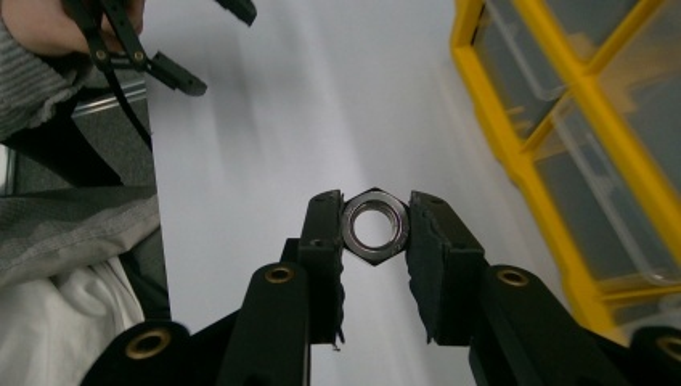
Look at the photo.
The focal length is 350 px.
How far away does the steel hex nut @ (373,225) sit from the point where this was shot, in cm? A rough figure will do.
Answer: 30
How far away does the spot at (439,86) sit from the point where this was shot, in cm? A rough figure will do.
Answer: 35
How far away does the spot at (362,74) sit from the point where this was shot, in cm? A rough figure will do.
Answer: 36
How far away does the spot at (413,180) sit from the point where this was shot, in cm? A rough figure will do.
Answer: 32
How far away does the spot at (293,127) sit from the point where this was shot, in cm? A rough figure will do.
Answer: 35
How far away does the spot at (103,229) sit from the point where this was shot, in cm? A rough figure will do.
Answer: 39
